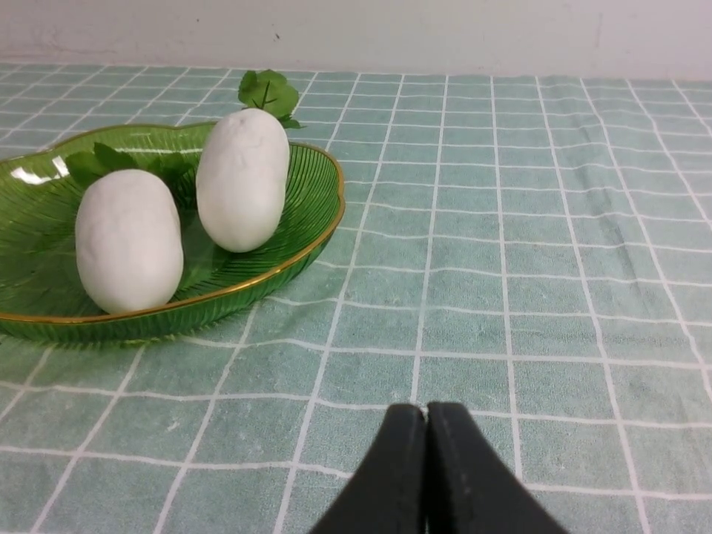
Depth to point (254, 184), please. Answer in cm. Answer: 42.6 cm.
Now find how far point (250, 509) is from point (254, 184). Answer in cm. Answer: 21.3 cm.
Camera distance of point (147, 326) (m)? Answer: 0.338 m.
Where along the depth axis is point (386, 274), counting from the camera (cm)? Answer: 41.7 cm.
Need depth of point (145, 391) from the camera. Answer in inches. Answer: 13.3 in.
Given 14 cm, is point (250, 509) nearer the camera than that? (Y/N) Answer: N.
